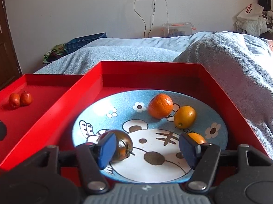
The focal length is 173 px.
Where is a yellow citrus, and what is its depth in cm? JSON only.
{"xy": [185, 116], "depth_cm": 24.4}
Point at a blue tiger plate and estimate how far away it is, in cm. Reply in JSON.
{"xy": [219, 137], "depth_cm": 20.3}
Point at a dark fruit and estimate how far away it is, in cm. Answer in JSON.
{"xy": [123, 145], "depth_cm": 18.4}
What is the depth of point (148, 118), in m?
0.28
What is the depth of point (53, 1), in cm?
171.1
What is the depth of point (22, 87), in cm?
39.3
